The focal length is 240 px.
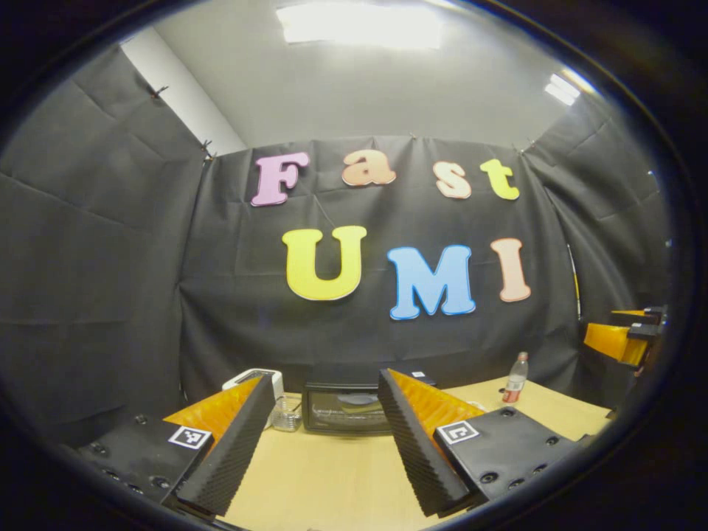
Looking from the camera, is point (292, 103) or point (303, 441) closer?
point (303, 441)

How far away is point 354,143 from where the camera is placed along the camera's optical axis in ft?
3.94

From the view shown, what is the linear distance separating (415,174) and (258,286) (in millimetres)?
972

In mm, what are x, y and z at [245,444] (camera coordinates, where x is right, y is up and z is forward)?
(-46, -95, 70)

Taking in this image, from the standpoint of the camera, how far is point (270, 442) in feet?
1.40

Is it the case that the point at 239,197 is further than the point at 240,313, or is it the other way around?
the point at 239,197

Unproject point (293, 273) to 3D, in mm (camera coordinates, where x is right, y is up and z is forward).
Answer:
(-249, -39, 946)

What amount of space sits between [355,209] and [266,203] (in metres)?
0.45

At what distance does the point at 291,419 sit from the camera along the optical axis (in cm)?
54.5

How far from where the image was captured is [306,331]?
2.920 feet

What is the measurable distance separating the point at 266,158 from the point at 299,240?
0.67 meters

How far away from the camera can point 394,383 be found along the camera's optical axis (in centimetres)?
13.1

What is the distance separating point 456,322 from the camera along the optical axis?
88.3 cm

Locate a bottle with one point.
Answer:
(516, 377)

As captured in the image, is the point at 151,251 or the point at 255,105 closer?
the point at 151,251

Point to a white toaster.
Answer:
(277, 385)

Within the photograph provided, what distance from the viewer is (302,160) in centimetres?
115.6

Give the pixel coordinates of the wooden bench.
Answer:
(326, 479)

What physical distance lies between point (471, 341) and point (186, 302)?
4.206 feet

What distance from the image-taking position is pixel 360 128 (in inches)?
84.12

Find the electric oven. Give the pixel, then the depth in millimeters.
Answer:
(344, 408), 511 millimeters
